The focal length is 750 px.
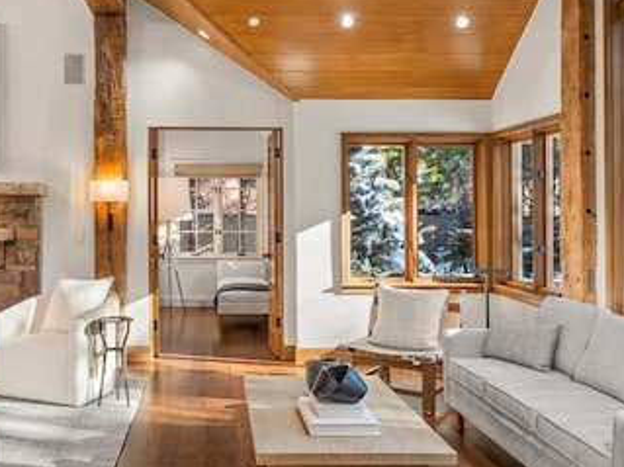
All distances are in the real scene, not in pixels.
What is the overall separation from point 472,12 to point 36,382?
163 inches

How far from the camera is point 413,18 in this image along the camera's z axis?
5715 mm

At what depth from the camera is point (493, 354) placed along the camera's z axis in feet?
15.8

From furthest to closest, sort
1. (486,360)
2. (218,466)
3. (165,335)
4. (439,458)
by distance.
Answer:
1. (165,335)
2. (486,360)
3. (218,466)
4. (439,458)

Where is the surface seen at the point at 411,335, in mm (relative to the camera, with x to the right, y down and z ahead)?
(681, 714, 5536)

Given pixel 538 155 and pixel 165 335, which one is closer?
pixel 538 155

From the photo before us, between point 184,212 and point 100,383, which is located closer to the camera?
point 100,383

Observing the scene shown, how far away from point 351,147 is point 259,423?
3.76 metres

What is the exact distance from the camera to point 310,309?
6.77m

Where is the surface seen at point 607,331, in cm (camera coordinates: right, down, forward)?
(150, 50, 421)

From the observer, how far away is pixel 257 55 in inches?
238

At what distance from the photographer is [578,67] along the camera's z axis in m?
4.87

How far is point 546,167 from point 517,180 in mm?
566

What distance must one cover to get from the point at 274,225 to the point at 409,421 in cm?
354

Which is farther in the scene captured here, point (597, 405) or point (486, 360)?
point (486, 360)

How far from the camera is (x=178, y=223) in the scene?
10.3 metres

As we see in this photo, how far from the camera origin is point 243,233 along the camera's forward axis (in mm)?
10447

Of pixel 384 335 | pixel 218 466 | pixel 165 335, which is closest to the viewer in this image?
pixel 218 466

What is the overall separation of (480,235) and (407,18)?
2181 mm

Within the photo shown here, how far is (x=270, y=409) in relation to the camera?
12.4 ft

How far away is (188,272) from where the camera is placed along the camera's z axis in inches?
403

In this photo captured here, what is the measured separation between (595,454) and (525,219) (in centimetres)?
362

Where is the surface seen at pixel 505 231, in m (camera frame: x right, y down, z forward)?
(1.62, -0.02, 6.81)
